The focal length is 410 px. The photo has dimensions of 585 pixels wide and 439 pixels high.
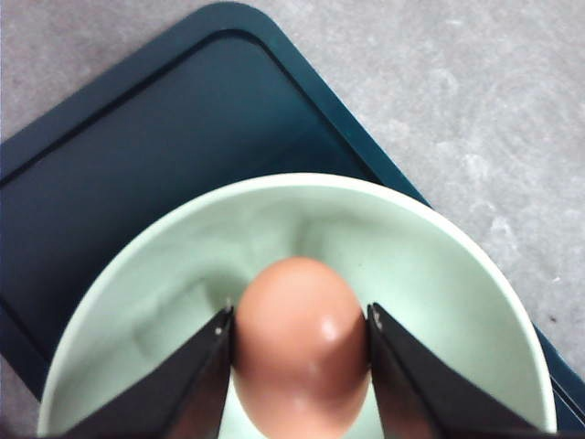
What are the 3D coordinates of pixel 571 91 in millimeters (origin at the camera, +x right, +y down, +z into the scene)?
(130, -62, 203)

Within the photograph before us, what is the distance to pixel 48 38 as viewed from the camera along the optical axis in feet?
0.589

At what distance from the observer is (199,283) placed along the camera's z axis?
0.479ft

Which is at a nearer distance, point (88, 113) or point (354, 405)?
point (354, 405)

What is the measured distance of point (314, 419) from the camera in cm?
10.7

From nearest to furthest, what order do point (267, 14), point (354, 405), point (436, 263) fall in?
point (354, 405) → point (436, 263) → point (267, 14)

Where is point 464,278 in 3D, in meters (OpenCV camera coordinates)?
(0.049, 0.018, 0.127)

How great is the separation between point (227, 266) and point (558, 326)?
14.7 centimetres

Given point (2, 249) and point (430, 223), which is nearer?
point (430, 223)

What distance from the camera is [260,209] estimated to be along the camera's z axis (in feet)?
0.426

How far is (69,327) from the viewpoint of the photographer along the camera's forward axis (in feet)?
0.364

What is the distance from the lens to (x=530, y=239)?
7.45 inches

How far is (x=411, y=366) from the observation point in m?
0.090

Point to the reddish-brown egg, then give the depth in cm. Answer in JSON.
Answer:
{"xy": [302, 367], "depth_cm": 10.5}

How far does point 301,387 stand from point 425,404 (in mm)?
37

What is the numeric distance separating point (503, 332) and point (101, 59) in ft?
0.613

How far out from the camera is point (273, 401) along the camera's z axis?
0.352 feet
